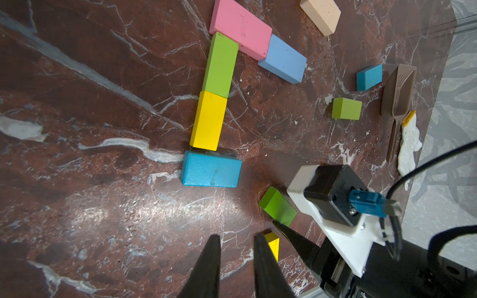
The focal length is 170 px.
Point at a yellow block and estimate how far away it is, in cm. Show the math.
Location: (208, 120)
Edges: (202, 148), (214, 94)
Apparent size = sqrt((214 - 202)**2 + (148 - 94)**2) = 55 px
Physical size ~ 5.0 cm
Distance from the camera = focal length * physical size / apparent size = 170 * 5.0 / 55 = 15.5 cm
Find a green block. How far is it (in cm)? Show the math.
Location: (220, 64)
Edges: (207, 62), (234, 67)
Apparent size = sqrt((234 - 207)**2 + (67 - 62)**2) = 27 px
Physical size ~ 2.7 cm
Distance from the camera = focal length * physical size / apparent size = 170 * 2.7 / 27 = 17.0 cm
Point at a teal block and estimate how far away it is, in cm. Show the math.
Location: (211, 169)
Edges: (182, 167), (240, 170)
Apparent size = sqrt((240 - 182)**2 + (170 - 167)**2) = 58 px
Physical size ~ 6.1 cm
Distance from the camera = focal length * physical size / apparent size = 170 * 6.1 / 58 = 17.9 cm
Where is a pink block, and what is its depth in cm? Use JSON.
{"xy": [239, 28], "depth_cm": 15.8}
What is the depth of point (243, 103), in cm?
19.0
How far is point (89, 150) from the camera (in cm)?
12.8
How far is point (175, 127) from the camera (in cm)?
15.7
